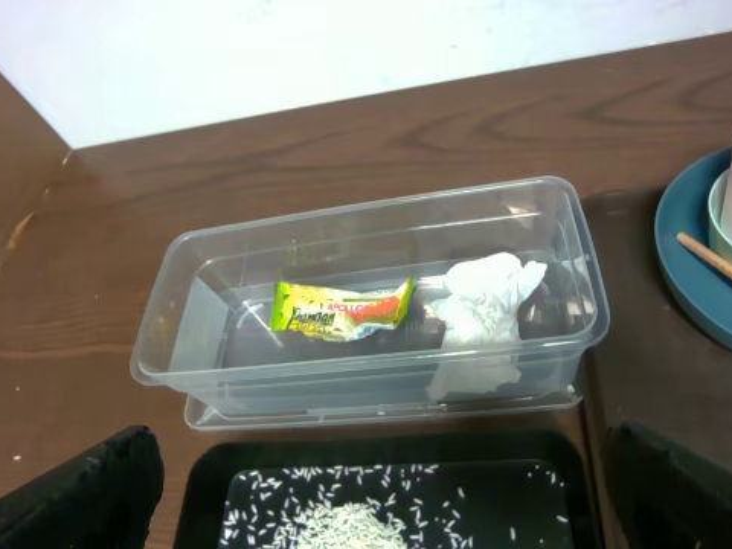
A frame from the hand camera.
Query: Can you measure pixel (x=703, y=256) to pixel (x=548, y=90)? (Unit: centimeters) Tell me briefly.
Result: Somewhere around 27.2 cm.
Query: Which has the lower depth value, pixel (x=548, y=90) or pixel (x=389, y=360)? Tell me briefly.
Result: Pixel (x=389, y=360) is closer.
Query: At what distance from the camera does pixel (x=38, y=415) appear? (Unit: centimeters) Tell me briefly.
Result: 48.3 cm from the camera.
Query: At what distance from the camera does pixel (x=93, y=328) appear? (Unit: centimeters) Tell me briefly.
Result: I'd say 53.0 cm.
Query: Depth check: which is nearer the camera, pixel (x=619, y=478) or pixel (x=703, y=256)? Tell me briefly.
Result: Pixel (x=619, y=478) is in front.
